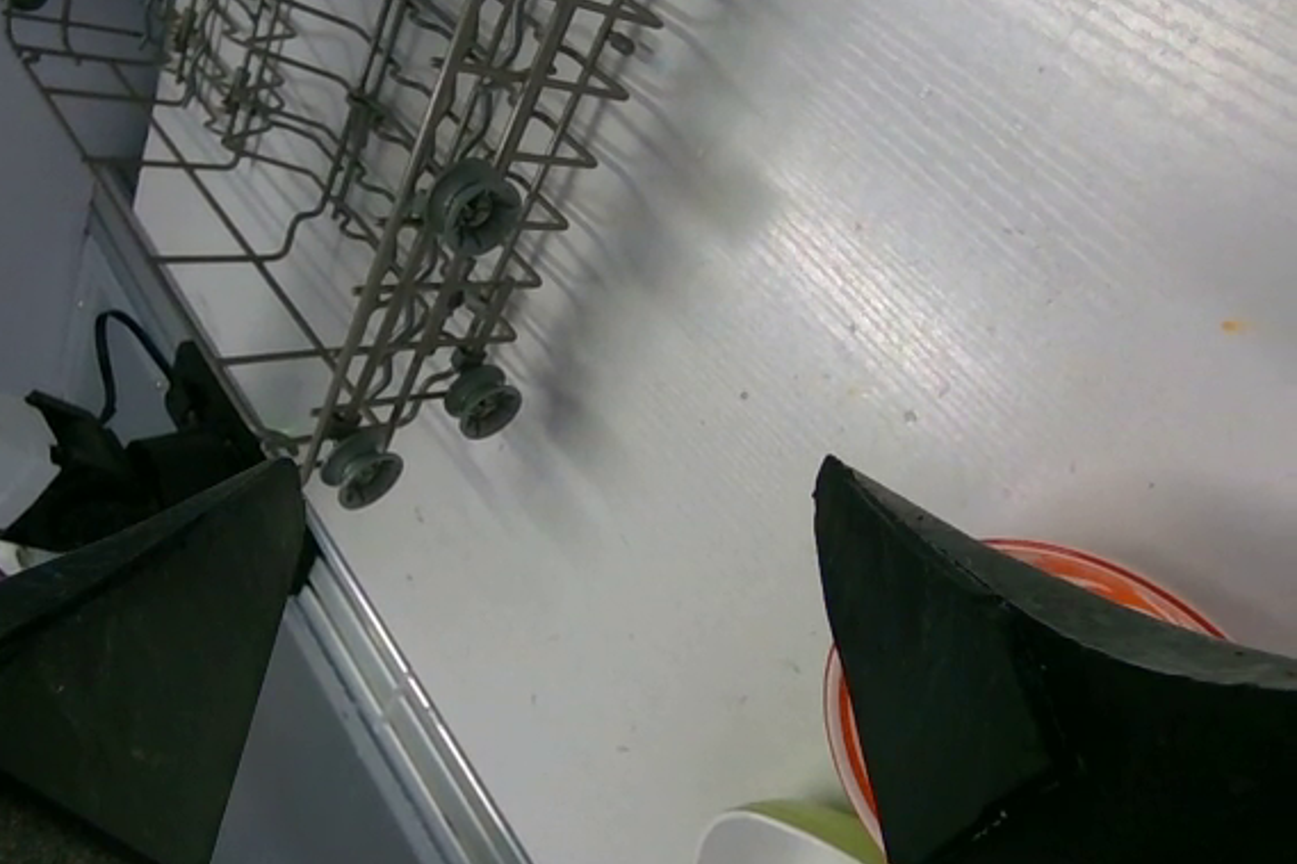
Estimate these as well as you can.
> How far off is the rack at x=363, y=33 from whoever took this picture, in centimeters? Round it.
about 46 centimeters
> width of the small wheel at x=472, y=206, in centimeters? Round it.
about 3 centimeters
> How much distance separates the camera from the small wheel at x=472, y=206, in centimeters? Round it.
about 29 centimeters
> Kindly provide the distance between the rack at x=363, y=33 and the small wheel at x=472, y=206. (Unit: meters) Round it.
about 0.22 meters
